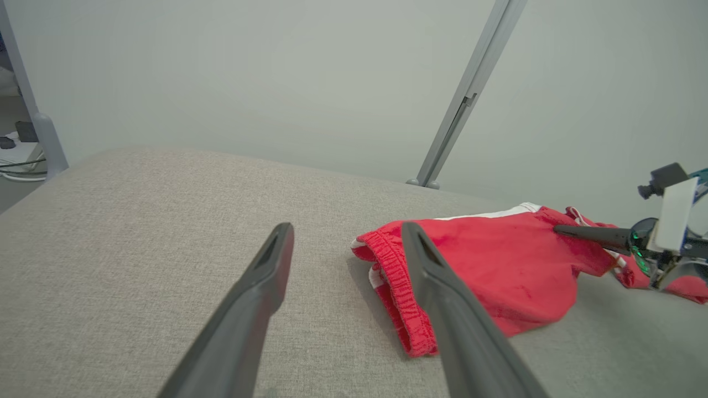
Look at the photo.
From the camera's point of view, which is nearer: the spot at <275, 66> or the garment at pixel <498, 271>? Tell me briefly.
The garment at pixel <498, 271>.
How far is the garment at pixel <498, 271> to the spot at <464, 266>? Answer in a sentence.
It's about 4 centimeters.
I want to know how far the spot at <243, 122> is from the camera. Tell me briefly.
67 centimeters, roughly.
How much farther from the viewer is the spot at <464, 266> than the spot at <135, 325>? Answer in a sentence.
I'd say 10 centimeters.
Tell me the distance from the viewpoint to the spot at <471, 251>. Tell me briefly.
30 centimeters from the camera.
